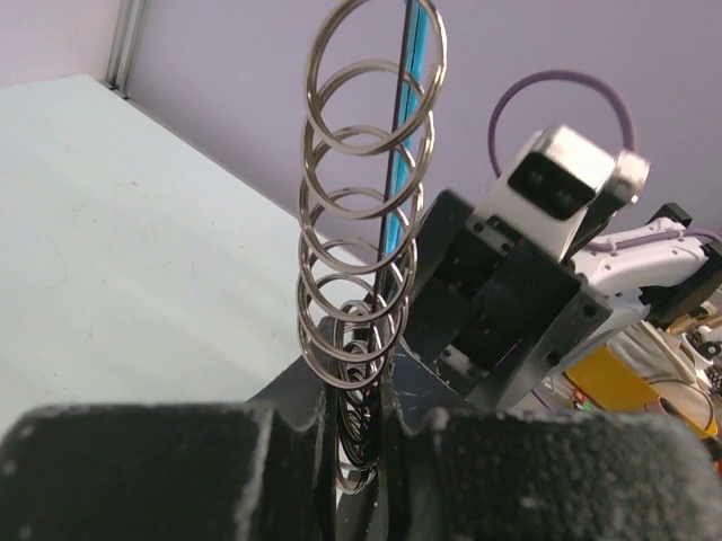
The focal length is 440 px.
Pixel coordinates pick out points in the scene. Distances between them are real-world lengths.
As the crow flies, pixel column 288, row 304 to pixel column 192, row 64 is 49.1 centimeters.
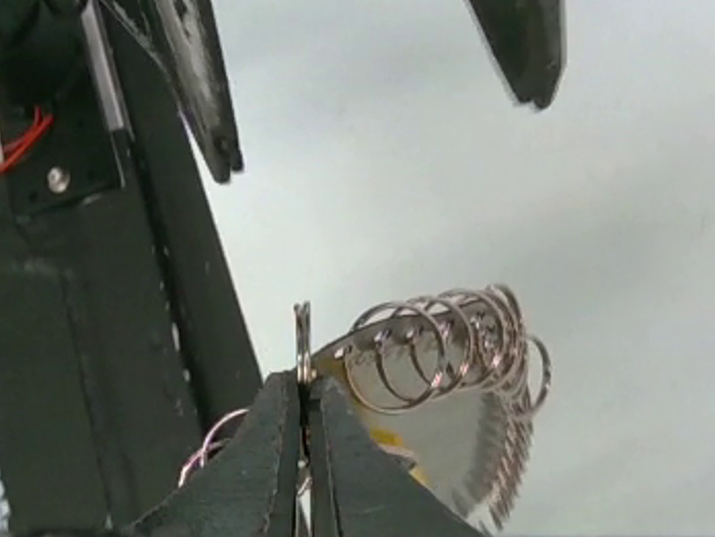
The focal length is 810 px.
As the crow flies, pixel column 364, row 498 to pixel column 531, row 44 is 9.5 centimeters.
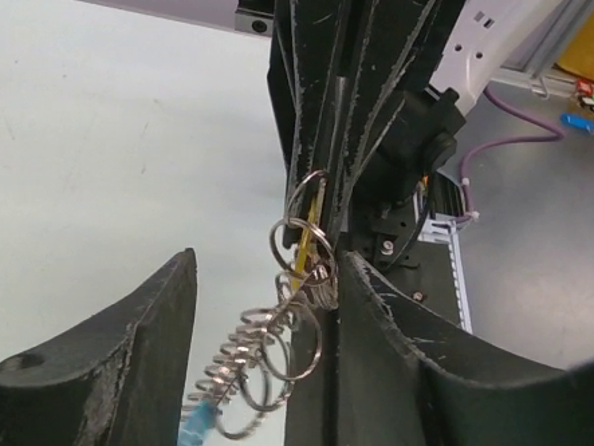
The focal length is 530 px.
As the crow flies, pixel column 380, row 102 to pixel column 4, row 336 is 37.2 centimeters.
